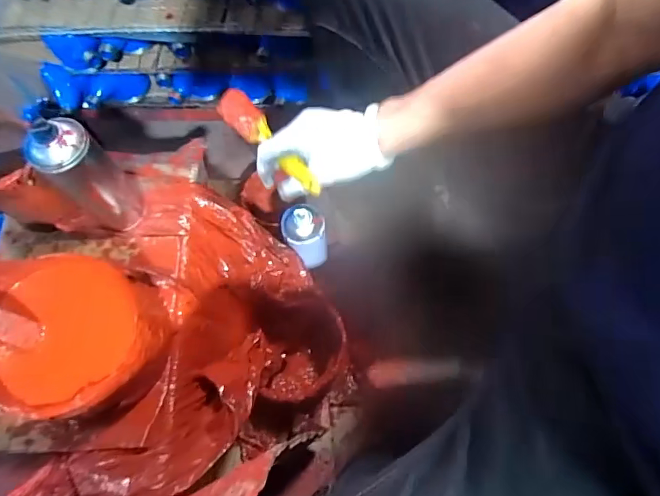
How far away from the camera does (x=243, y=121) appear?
504 mm

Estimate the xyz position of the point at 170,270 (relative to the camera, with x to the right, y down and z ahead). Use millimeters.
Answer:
(-196, 28, 554)

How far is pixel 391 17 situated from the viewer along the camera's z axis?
0.43 meters

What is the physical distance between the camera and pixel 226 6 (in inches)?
25.26

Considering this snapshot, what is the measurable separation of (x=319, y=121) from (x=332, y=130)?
0.053 ft

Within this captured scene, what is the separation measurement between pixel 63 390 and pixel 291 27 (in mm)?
525

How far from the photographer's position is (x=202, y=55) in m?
0.71

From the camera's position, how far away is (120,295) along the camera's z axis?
0.47 metres

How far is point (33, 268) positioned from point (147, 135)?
0.52 metres

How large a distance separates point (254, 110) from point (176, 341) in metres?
0.28

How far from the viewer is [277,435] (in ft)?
2.21

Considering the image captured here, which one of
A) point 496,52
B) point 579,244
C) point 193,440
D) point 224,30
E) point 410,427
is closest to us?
point 579,244

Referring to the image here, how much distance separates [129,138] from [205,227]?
422 millimetres

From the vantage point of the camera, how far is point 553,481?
0.30 m

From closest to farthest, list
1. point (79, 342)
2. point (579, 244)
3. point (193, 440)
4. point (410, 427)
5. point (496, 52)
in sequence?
point (579, 244) → point (496, 52) → point (79, 342) → point (193, 440) → point (410, 427)

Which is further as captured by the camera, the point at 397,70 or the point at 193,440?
the point at 193,440

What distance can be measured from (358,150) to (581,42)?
0.21 m

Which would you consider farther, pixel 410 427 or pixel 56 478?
pixel 410 427

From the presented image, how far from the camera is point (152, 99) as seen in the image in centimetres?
81.6

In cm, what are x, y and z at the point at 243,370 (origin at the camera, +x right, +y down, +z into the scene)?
(-10.9, 15.5, 56.8)

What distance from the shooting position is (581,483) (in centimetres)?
30.1

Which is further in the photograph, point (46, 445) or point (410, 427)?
point (410, 427)

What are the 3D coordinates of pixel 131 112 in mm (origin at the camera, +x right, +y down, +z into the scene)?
(-348, -238, 788)
